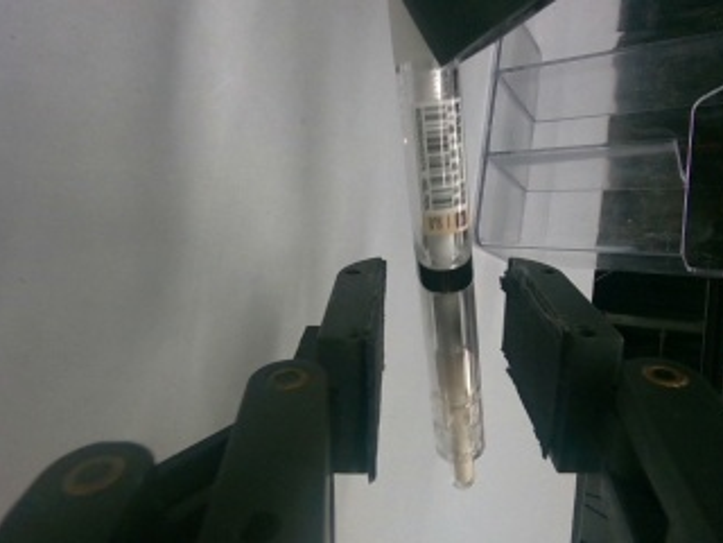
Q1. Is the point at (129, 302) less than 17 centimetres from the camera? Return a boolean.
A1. true

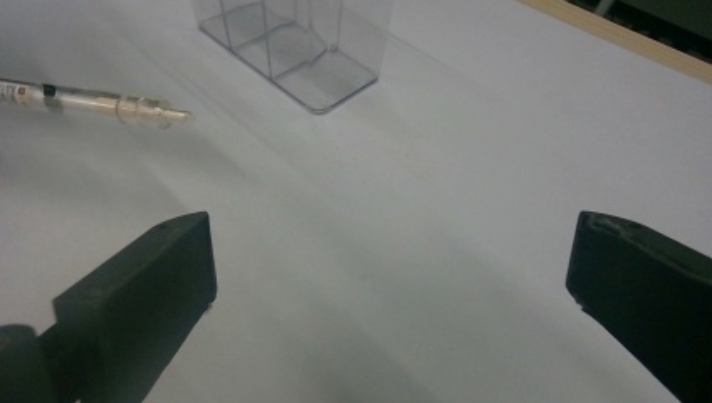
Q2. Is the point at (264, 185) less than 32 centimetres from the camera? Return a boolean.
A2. true

